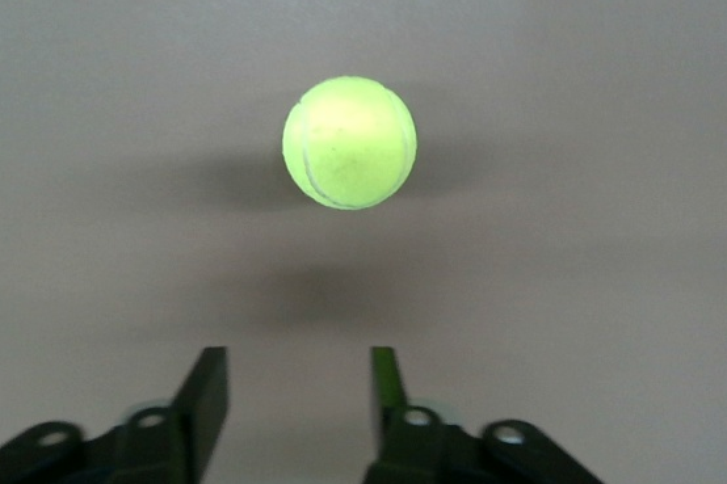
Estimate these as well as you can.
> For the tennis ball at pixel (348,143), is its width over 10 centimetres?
No
